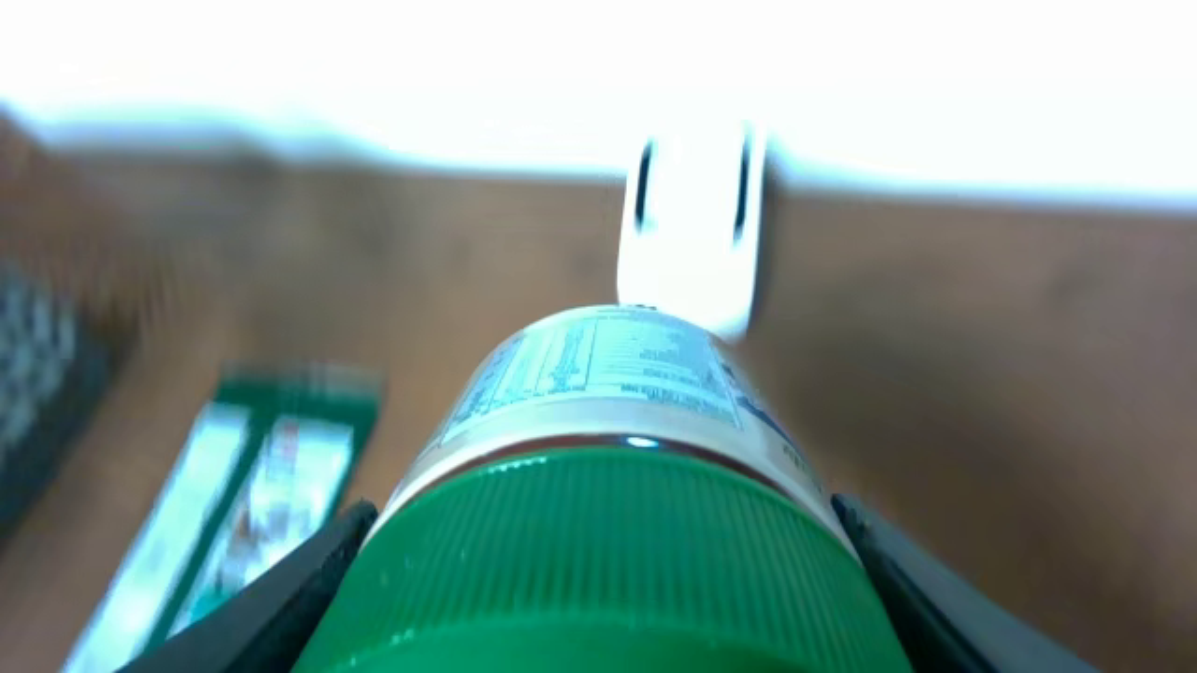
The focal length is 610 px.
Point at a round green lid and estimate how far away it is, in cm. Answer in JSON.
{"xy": [605, 558], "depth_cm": 6.0}
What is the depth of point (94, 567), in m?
0.418
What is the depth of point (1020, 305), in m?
0.404
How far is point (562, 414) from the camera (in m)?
0.080
